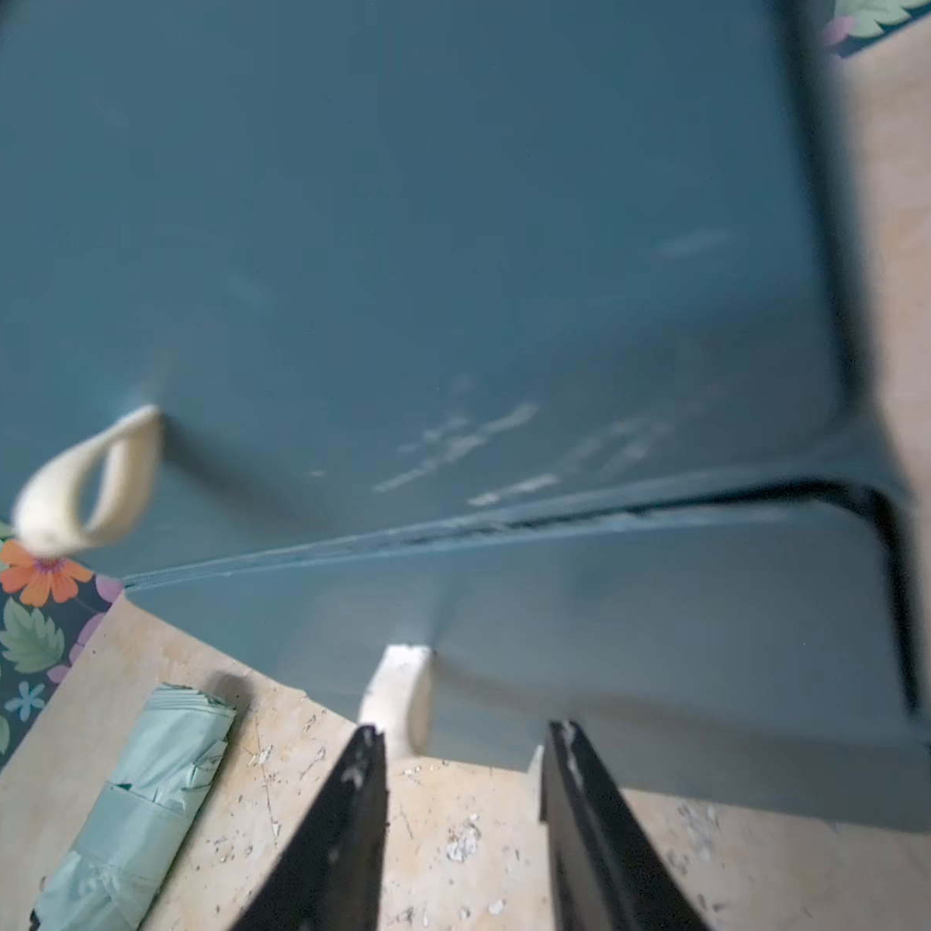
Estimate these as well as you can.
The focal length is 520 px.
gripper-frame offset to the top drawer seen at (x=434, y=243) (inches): 0.1 to the left, 3.3 up, 0.5 back
